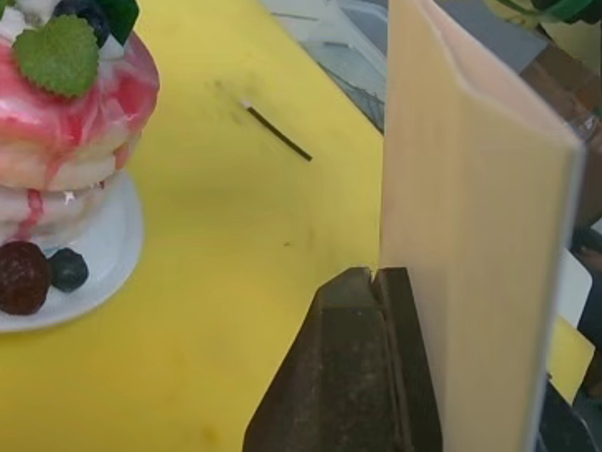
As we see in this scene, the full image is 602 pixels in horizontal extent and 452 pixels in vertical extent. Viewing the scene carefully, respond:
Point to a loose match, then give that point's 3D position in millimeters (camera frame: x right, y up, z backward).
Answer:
(276, 131), at (-14, 55, -381)

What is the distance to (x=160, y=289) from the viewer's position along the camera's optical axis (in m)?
0.240

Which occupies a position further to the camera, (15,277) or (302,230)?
(302,230)

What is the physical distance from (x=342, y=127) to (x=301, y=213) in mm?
131

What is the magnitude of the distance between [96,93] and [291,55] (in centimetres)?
32.8

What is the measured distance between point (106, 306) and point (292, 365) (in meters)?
0.162

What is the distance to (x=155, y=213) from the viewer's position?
26.5 centimetres

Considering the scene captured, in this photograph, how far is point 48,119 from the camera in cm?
16.6

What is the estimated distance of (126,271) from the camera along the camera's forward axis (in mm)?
221

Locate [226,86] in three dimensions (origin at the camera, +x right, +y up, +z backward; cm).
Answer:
(-4.3, 8.1, -38.3)

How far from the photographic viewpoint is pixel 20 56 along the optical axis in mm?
161

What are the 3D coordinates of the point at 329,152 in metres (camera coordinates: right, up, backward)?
(0.018, 0.045, -0.408)

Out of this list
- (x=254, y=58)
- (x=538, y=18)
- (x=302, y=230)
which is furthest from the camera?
(x=254, y=58)

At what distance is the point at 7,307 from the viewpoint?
181mm

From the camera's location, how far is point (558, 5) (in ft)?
0.550

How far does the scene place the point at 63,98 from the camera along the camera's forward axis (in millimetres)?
169

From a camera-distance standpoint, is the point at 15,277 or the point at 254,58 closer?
the point at 15,277

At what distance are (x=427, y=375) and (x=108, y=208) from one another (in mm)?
185
